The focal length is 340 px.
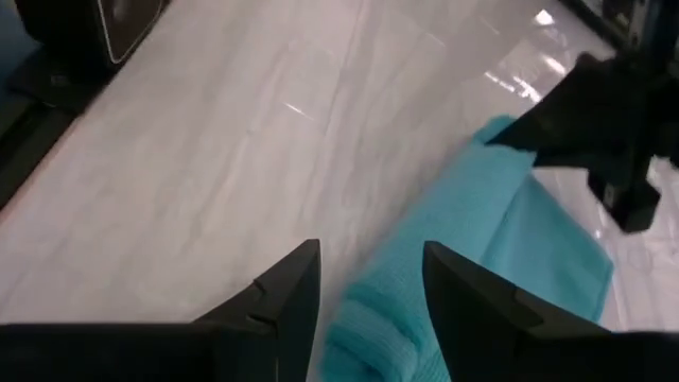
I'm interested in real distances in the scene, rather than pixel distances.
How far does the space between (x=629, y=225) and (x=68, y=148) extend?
1.075ft

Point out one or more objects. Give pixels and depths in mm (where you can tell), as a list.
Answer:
- black box [106,27]: 124 mm
- thick roll [399,258]

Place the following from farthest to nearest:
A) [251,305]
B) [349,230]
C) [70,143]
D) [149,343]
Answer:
[349,230], [70,143], [251,305], [149,343]

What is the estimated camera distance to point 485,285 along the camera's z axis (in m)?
0.074

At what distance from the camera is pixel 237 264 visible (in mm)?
143

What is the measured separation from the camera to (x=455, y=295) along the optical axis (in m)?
0.080

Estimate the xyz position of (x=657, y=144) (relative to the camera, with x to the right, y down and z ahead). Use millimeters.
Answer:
(191, -29, 205)

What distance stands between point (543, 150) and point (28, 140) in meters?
0.275

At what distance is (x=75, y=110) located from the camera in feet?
0.443

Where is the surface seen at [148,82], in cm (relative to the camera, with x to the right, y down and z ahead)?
(-8.6, -5.0, 15.4)

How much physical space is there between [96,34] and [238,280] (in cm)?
10.6

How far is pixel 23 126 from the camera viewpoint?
12.6 cm

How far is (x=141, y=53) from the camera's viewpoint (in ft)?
0.514

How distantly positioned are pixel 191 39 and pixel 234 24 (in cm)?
2.9

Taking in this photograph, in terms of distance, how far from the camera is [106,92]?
0.144 metres

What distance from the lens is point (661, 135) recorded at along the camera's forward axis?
20.1 cm

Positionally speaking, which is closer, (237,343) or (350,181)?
(237,343)

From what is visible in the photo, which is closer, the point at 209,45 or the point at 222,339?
the point at 222,339
